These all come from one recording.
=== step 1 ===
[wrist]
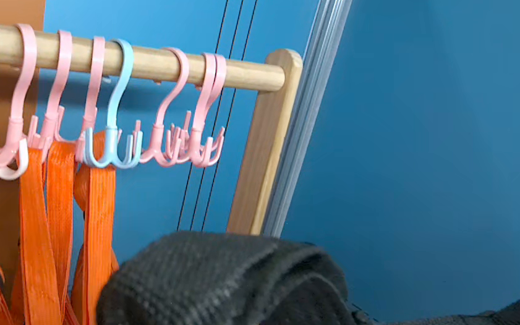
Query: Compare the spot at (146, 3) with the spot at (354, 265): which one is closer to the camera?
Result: the spot at (146, 3)
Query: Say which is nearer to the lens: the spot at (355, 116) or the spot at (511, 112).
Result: the spot at (511, 112)
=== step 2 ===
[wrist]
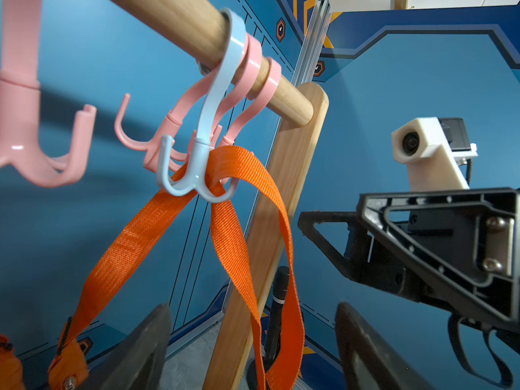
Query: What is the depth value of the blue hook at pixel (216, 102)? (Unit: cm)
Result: 12.2 centimetres
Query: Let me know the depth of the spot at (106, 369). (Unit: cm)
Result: 6.1 centimetres
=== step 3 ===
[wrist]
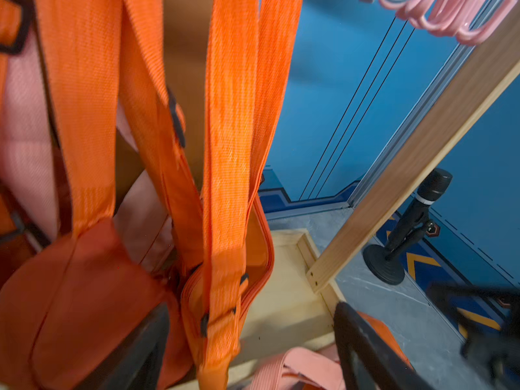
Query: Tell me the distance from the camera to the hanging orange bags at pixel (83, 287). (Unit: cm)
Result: 14.0 centimetres
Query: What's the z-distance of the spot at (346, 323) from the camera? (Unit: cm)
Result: 9.0 centimetres
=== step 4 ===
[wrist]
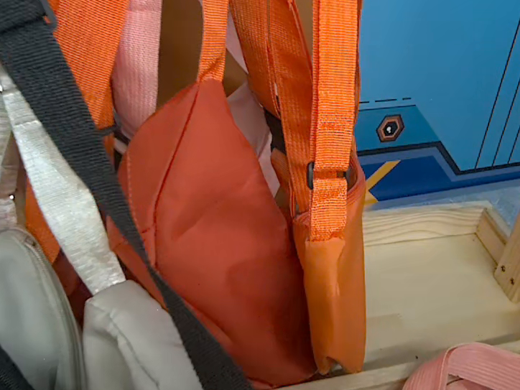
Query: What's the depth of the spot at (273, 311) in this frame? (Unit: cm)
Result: 39.6 centimetres
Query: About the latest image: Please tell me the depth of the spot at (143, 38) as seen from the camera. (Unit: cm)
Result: 35.3 centimetres
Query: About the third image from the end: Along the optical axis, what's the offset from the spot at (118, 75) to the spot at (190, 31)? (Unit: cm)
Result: -17.5 centimetres
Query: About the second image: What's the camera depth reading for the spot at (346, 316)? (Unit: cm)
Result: 8.9 centimetres
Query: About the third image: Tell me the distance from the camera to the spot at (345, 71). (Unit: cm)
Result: 45.3 centimetres
